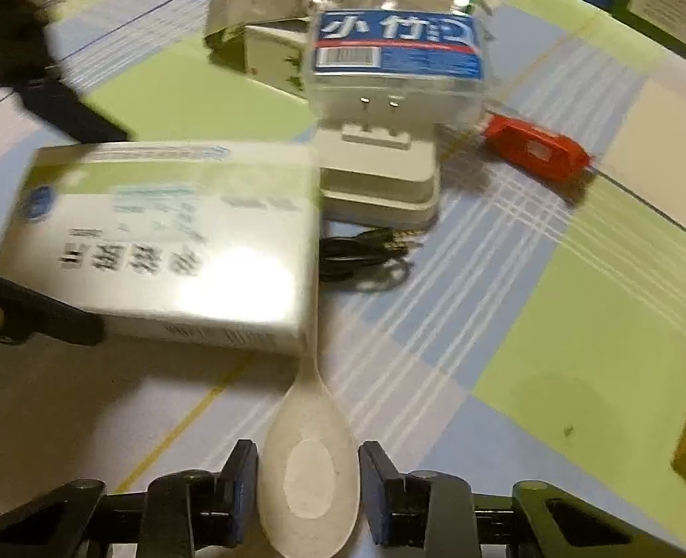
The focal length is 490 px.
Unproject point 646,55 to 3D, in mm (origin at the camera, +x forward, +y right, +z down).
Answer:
(378, 292, -221)

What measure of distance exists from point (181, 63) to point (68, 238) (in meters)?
0.20

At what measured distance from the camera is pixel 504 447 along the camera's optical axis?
0.18 m

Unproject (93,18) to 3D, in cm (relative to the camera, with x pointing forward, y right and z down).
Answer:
(36.5, -21.5, -24.2)

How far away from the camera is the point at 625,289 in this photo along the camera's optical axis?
22.4 centimetres

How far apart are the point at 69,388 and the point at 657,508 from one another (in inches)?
9.99

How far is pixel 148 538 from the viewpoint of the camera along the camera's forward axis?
0.07 m

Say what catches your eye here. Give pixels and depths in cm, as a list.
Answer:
- white spoon (308, 473): 14.1 cm

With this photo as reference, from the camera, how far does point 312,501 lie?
137 millimetres

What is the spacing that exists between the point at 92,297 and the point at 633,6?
0.54 meters

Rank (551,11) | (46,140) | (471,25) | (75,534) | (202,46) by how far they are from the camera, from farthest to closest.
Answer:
1. (551,11)
2. (202,46)
3. (46,140)
4. (471,25)
5. (75,534)

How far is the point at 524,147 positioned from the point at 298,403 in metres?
0.19

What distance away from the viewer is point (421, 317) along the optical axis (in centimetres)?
20.9

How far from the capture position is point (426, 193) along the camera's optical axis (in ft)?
0.72

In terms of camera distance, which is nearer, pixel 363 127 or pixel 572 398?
pixel 572 398

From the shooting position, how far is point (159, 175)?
0.567 feet

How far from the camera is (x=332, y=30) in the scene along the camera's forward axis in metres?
0.22

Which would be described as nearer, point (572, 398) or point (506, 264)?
point (572, 398)
